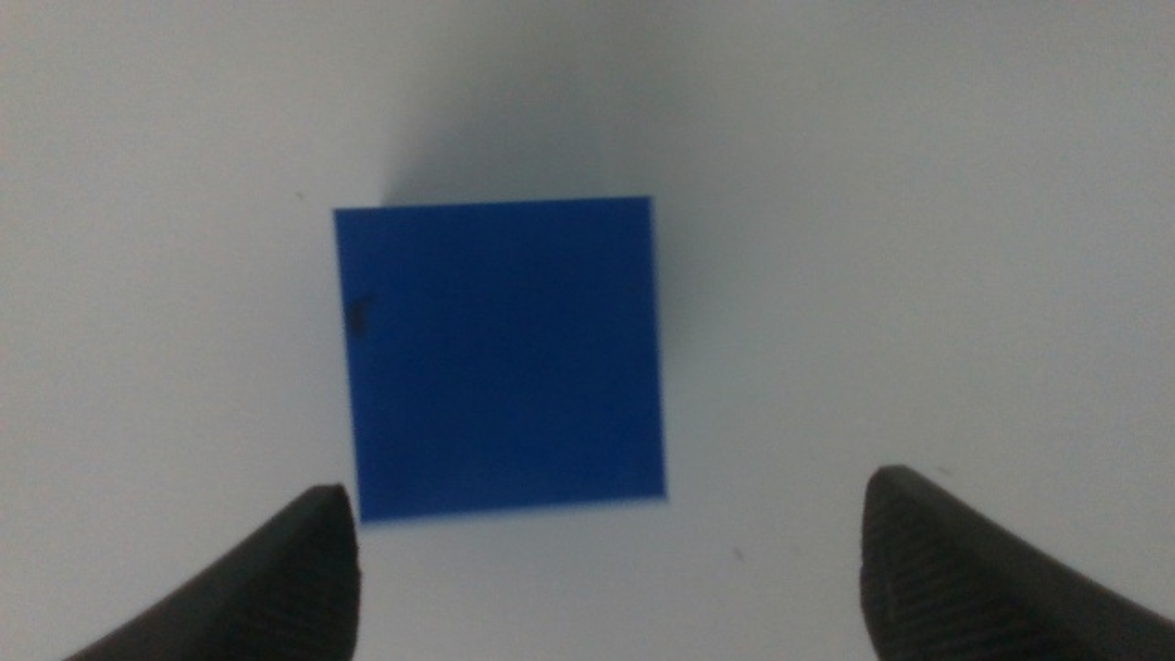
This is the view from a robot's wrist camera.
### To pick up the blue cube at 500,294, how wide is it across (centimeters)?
~5.1 centimeters

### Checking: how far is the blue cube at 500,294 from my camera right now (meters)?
~0.135 meters

